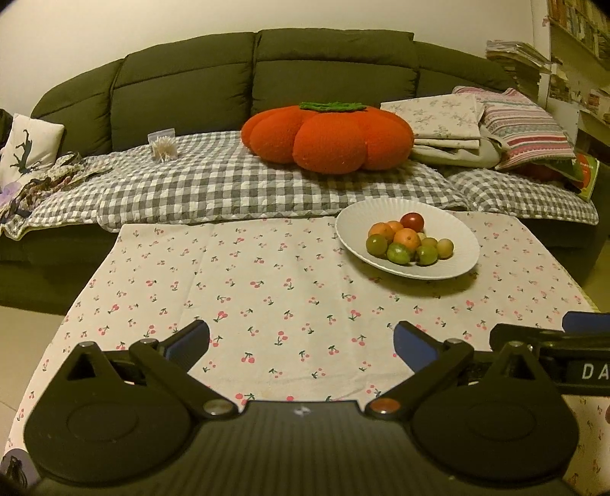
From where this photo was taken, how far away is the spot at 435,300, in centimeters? 32.1
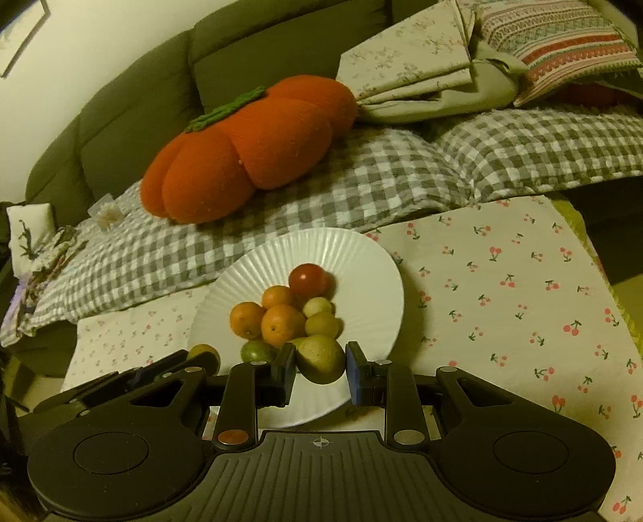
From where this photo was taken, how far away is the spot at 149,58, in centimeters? 66.1
